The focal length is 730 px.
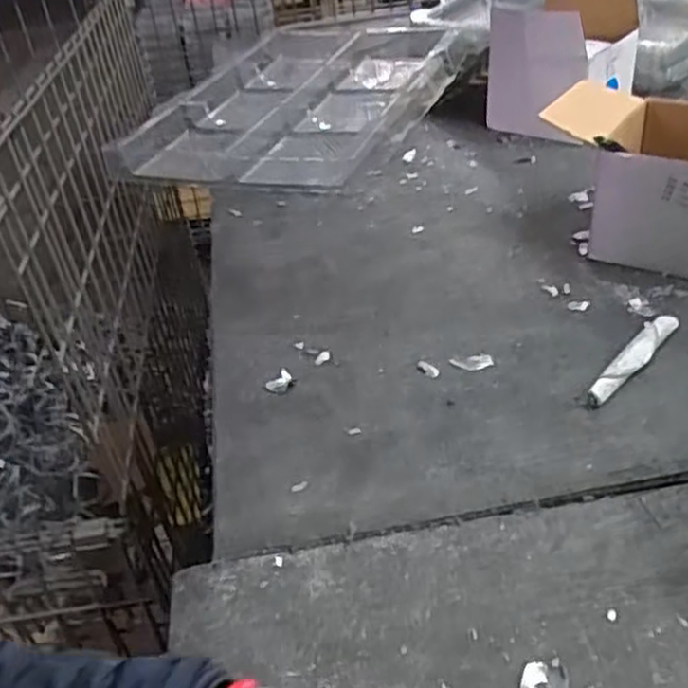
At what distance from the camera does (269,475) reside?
18.40 inches

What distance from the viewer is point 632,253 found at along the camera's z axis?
0.608 m

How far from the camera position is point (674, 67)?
2.871 feet

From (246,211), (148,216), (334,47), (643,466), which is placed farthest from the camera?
(148,216)

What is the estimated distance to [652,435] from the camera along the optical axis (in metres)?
0.458

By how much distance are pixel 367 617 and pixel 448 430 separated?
14.5 cm

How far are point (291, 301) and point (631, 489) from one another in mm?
315

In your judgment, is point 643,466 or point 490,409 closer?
point 643,466

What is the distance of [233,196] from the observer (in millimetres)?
849

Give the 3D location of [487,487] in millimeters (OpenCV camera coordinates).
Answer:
(86, 86, 440)

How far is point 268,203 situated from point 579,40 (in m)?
0.372

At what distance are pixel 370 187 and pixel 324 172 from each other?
0.052 meters

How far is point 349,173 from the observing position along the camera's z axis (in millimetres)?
795

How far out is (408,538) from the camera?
0.418m

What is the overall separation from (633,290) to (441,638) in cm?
34.4

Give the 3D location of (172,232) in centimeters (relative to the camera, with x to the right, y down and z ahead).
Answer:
(-39.6, -25.8, 169.6)

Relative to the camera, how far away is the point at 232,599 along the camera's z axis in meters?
0.395

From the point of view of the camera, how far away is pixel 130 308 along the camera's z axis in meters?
1.457

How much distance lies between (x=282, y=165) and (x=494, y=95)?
0.276 m

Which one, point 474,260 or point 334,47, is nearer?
point 474,260

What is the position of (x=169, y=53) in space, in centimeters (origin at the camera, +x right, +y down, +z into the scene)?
(-49.7, -82.5, 208.1)

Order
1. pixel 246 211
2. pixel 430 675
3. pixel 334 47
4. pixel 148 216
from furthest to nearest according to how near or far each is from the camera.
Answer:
pixel 148 216 > pixel 334 47 > pixel 246 211 > pixel 430 675

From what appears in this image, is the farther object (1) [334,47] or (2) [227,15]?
(2) [227,15]
